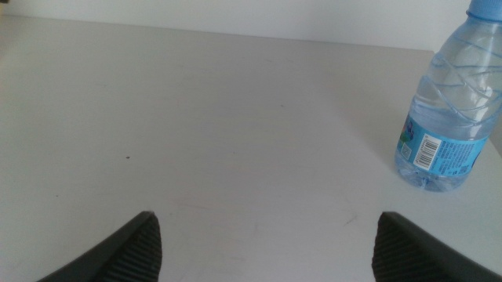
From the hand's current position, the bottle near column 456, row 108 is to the right.
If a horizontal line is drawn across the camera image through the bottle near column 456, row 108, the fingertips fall below it.
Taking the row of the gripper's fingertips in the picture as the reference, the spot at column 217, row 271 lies below it.
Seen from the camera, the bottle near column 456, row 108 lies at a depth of 27.9 cm.
